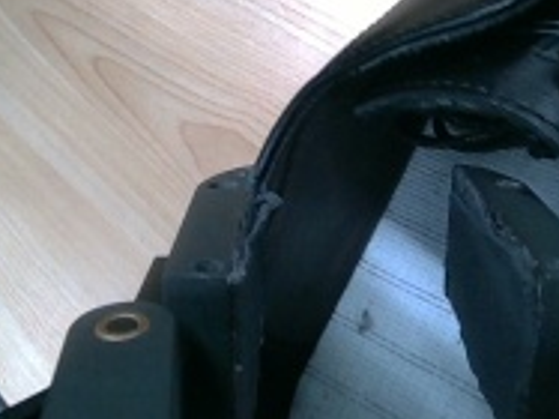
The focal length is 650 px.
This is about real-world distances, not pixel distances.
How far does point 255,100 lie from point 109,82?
0.236 feet

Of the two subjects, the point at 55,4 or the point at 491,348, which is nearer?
the point at 491,348

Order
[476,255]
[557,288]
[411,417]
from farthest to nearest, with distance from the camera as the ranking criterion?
[411,417] → [476,255] → [557,288]

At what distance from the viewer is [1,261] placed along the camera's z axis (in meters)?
0.28

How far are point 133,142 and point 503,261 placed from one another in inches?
7.80

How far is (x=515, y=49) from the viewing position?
0.276 feet

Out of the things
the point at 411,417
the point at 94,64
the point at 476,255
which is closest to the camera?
the point at 476,255

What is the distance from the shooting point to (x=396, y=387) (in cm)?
19.2

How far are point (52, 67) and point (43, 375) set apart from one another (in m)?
0.13

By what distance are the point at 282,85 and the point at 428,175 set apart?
0.07m

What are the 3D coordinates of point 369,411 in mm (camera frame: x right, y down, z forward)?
(27, 60, 194)

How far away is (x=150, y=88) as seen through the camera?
259 millimetres

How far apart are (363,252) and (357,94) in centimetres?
10.7

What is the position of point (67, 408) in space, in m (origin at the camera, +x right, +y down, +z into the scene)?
(-0.019, 0.018, 0.059)

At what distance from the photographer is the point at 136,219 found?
249mm

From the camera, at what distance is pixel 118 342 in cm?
6.8

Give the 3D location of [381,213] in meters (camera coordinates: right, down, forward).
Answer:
(0.031, 0.001, 0.200)

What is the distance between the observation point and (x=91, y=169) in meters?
0.26

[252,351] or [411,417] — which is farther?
[411,417]

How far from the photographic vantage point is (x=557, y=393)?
7.7 cm

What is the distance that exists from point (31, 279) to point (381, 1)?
0.17 m

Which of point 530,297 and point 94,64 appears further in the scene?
point 94,64

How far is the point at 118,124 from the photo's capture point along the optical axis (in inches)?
10.36
